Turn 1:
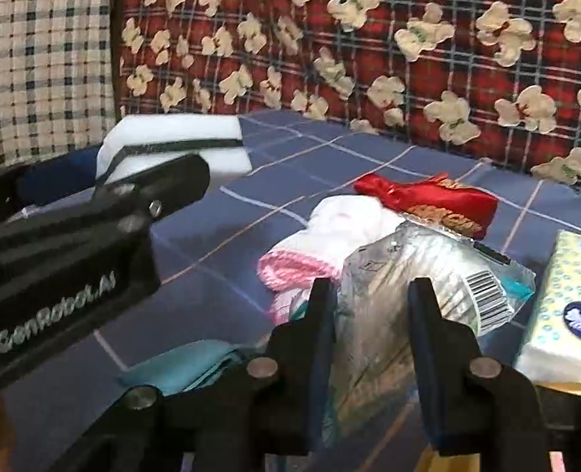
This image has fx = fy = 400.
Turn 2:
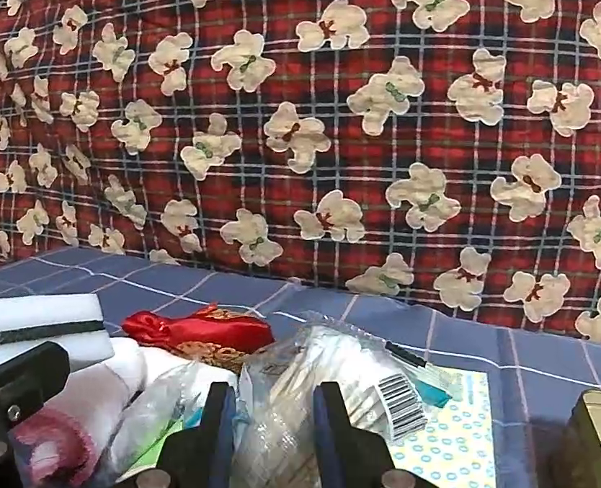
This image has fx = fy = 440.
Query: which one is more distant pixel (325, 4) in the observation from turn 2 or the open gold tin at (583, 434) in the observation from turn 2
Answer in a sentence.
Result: Pixel (325, 4) in the observation from turn 2 is deeper.
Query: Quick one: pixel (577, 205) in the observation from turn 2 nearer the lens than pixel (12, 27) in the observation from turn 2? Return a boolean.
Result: True
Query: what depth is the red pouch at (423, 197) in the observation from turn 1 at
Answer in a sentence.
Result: The depth is 0.282 metres.
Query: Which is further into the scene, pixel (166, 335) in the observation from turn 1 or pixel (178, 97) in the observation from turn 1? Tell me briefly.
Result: Pixel (178, 97) in the observation from turn 1.
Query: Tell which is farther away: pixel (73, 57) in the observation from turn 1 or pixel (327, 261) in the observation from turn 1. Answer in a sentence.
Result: Pixel (73, 57) in the observation from turn 1, it's more distant.
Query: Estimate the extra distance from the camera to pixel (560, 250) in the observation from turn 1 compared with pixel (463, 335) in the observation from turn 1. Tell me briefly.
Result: Something like 0.124 metres.
